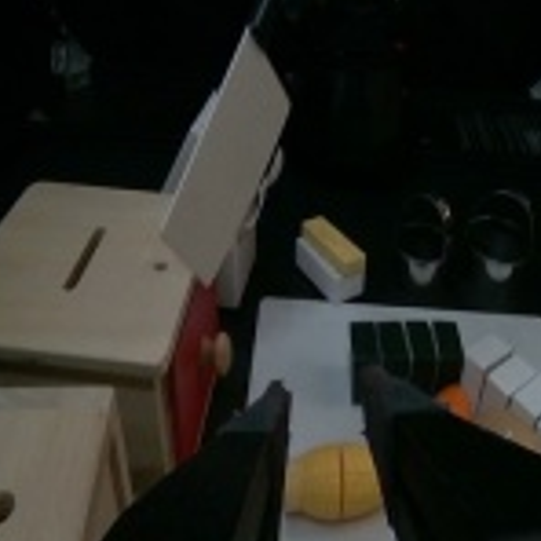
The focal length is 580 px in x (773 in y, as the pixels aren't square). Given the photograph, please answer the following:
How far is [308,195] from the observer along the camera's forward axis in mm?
662

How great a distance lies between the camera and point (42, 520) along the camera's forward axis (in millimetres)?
241

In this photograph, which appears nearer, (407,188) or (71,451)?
(71,451)

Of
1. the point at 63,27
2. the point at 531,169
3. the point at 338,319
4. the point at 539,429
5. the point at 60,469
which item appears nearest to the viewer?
the point at 60,469

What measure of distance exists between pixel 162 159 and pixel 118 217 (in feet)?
0.993

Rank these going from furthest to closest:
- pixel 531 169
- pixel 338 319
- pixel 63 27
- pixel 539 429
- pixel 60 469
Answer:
pixel 63 27, pixel 531 169, pixel 338 319, pixel 539 429, pixel 60 469

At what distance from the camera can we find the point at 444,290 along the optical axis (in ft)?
1.721

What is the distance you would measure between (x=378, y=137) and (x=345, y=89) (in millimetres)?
56

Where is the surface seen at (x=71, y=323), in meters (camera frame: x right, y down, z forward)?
(-0.123, 0.025, 0.364)

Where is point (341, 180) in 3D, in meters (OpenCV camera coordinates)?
(0.085, -0.079, 0.680)

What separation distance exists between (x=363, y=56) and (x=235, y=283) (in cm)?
24.7

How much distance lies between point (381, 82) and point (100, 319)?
40.1cm

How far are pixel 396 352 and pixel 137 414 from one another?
185 mm

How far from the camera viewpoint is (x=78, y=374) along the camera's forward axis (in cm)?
35.7

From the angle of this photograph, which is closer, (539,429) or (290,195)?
(539,429)

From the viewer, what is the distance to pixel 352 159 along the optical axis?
0.667 meters

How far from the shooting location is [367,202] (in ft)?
2.133

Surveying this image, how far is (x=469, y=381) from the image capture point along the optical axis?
1.292 feet

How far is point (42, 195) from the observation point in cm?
46.0

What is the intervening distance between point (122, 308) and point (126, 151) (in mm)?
405

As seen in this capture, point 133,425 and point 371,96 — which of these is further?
point 371,96

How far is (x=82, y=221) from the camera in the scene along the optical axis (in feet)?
1.437

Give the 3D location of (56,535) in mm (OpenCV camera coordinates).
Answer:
(-87, 81, 236)
